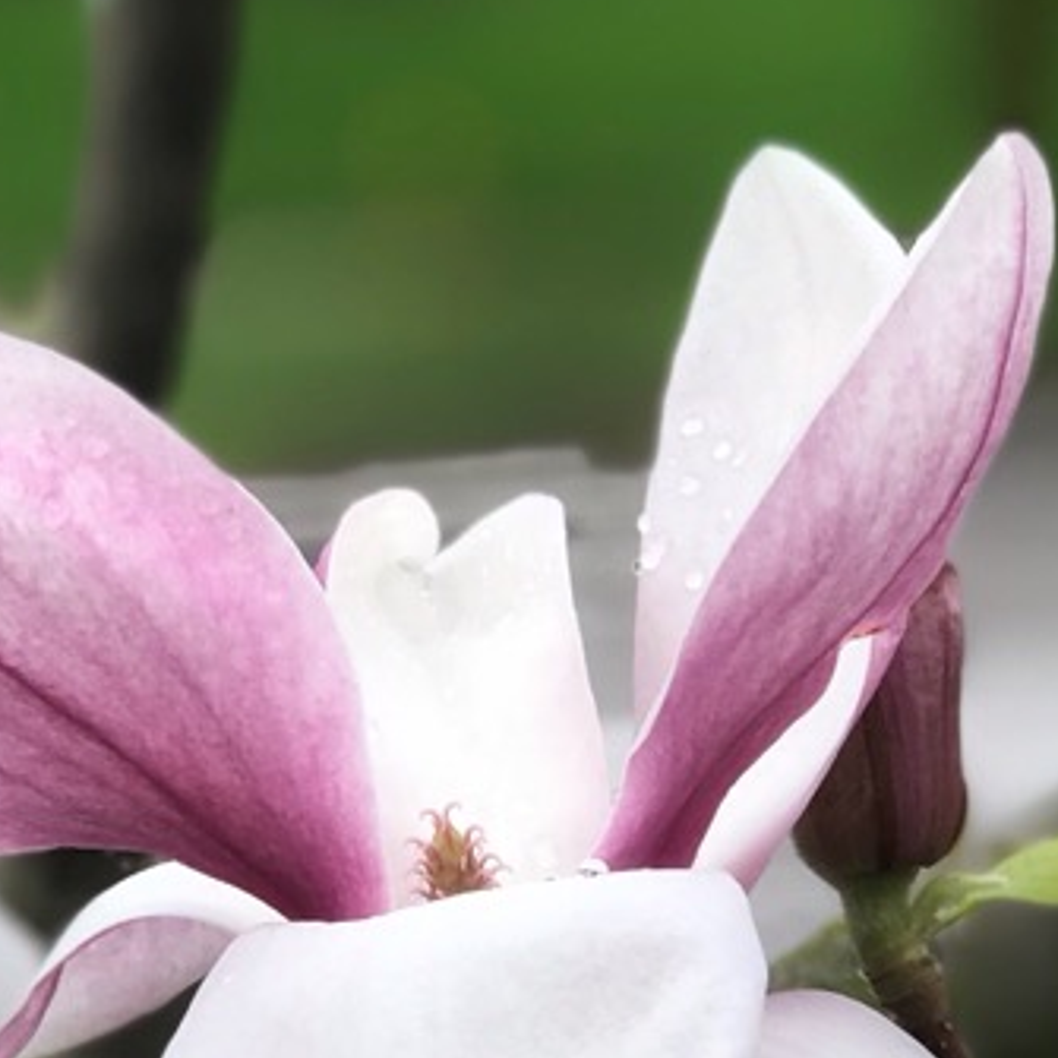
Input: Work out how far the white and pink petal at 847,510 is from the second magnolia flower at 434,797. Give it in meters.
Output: 0.056 metres.
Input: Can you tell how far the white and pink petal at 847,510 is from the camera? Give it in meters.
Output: 0.476 metres.
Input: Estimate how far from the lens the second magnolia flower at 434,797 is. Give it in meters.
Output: 0.515 metres.
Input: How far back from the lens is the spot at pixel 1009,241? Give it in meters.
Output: 0.475 metres.
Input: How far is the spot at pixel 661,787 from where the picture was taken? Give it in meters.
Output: 0.499 metres.
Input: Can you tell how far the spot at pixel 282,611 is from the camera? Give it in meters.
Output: 0.485 metres.
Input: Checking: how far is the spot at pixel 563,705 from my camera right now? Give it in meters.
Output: 0.524 metres.
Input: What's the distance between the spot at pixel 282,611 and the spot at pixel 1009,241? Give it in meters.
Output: 0.067 metres.
